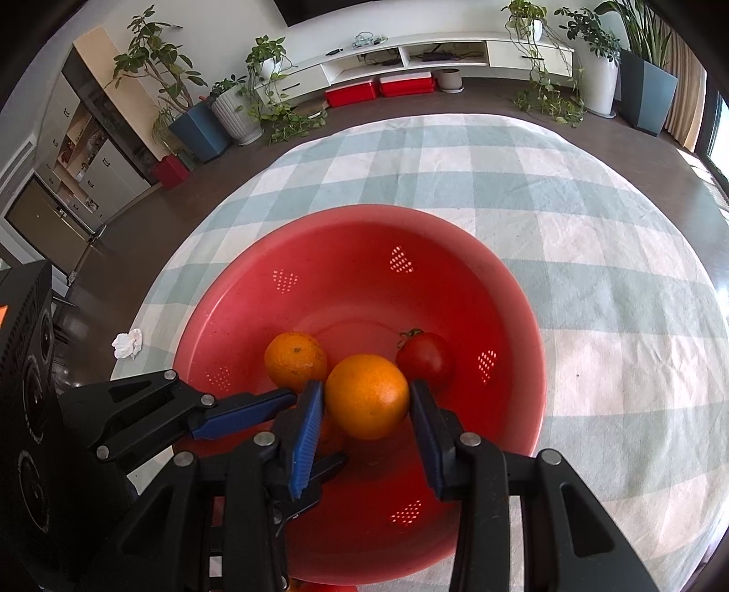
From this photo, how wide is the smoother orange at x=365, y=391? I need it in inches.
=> approximately 1.4 inches
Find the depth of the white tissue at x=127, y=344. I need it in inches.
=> approximately 9.5 inches
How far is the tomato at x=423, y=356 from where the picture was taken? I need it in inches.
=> approximately 5.4 inches
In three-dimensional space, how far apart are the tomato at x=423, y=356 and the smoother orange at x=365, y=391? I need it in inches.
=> approximately 1.7 inches
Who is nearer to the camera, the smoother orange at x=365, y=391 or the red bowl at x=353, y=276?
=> the smoother orange
